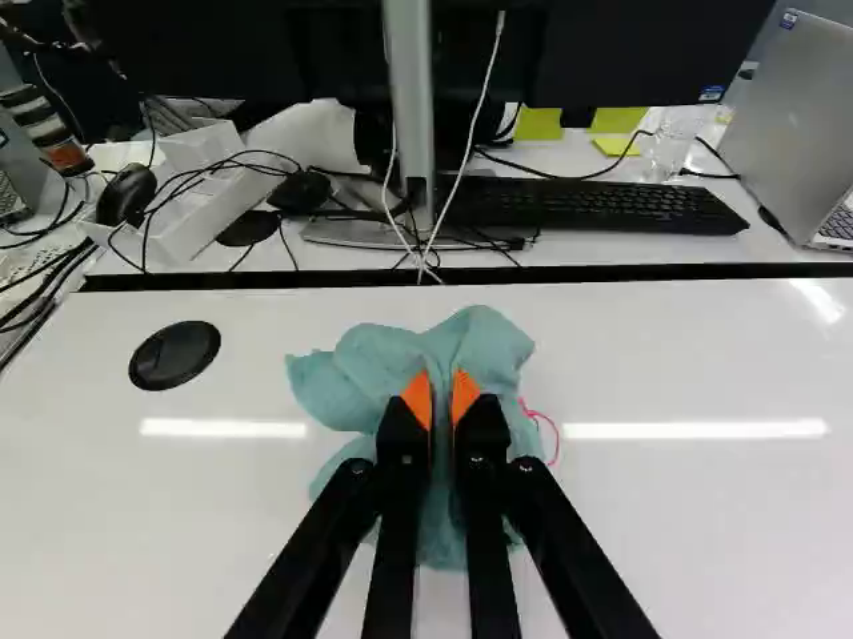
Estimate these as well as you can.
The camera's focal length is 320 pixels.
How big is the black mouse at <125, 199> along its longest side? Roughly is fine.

Roughly 4 inches.

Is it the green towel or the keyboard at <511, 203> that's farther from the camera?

The keyboard.

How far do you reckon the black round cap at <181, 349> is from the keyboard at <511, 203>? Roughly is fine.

Roughly 17 inches.

